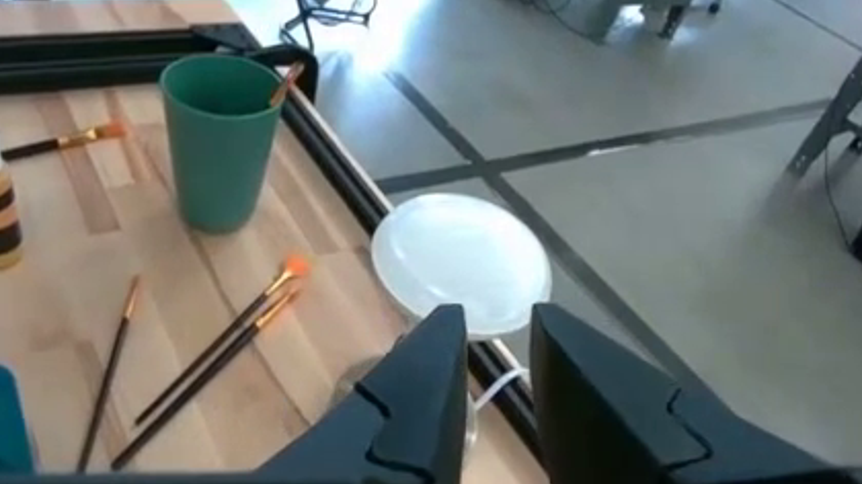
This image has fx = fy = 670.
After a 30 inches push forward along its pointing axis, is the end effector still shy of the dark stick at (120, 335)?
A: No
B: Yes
A
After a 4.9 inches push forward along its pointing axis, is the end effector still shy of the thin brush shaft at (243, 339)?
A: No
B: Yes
B
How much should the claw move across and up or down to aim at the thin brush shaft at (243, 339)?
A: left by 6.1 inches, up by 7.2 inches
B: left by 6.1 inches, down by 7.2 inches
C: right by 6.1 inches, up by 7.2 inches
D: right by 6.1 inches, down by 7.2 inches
B
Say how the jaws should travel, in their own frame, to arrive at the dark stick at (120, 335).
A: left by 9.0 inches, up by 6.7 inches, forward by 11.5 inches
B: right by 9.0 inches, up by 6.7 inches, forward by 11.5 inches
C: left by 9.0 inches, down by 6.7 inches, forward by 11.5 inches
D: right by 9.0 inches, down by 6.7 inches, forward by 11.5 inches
C
